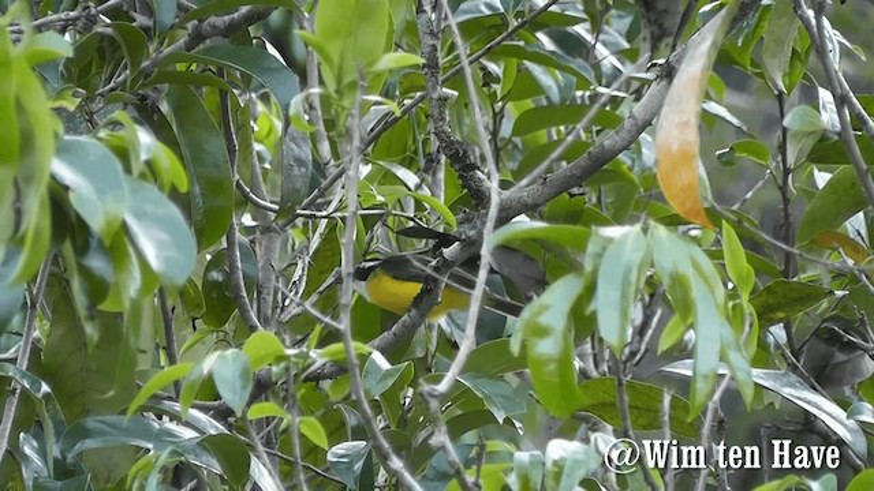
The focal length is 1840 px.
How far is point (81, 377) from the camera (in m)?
1.307
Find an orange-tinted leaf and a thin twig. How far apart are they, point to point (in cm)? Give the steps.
Orange-tinted leaf: at (843, 244), depth ≈ 153.1 cm
Thin twig: at (787, 209), depth ≈ 155.1 cm
Offset across the image ≈ 5.2 cm
Depth offset = 155.1 - 153.1 = 2.0 cm
Total distance = √(offset across the image² + depth offset²) = √(5.2² + 2.0²) = 5.6 cm
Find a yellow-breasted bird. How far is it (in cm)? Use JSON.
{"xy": [413, 274], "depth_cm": 150.6}
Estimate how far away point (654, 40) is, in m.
1.563
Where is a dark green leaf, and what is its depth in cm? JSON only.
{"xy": [802, 398], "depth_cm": 136.4}
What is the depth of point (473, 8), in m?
1.544
